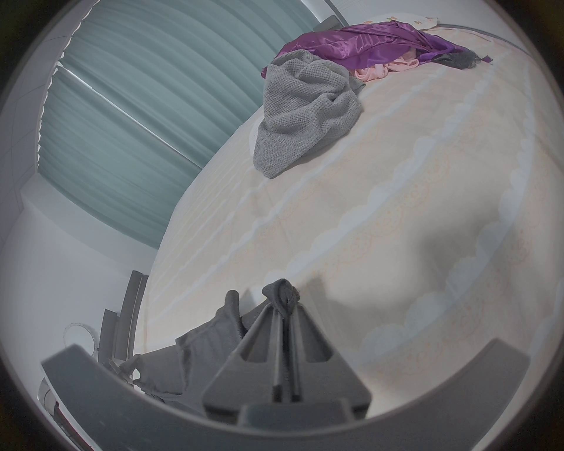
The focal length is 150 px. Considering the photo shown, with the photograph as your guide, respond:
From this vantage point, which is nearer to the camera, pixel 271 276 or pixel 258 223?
pixel 271 276

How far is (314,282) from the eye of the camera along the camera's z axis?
107 mm

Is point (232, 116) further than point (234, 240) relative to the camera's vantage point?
Yes

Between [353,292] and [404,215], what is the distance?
6.1 centimetres

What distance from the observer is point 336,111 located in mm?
142

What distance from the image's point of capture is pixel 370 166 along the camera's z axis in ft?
0.386

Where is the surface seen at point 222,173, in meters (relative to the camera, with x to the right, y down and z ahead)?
(-0.182, -0.160, 0.438)

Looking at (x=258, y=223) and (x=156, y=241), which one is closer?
(x=258, y=223)

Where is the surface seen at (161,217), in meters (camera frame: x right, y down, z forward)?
(-1.549, -0.096, 1.643)

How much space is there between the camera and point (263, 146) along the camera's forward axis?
0.215 metres

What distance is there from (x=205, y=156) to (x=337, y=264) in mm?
1568

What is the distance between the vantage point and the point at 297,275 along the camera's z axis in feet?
0.390

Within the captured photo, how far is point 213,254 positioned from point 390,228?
23.5cm

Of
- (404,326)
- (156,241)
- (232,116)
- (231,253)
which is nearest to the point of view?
(404,326)

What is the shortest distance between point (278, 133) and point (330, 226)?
149mm

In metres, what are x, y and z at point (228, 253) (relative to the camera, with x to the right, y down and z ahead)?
(-0.074, 0.039, 0.202)

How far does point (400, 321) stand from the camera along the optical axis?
6.1cm

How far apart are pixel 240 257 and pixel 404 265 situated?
16.3 centimetres

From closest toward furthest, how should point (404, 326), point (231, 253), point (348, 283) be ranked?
point (404, 326) → point (348, 283) → point (231, 253)

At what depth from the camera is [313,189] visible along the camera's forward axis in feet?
0.497

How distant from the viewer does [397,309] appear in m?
0.065

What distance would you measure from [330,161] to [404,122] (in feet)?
0.299

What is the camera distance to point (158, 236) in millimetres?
1843
